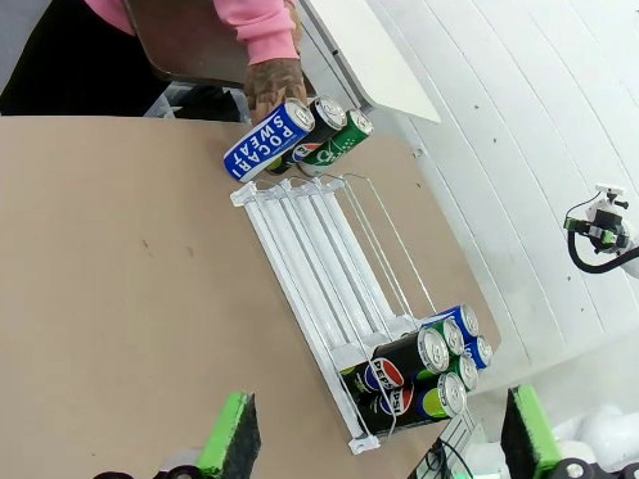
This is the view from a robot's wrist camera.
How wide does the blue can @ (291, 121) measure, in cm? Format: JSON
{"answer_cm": 5.0}

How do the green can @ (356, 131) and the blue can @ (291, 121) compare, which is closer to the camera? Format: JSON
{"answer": "blue can"}

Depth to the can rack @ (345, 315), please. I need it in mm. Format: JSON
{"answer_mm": 661}

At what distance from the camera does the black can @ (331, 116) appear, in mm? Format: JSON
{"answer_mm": 617}

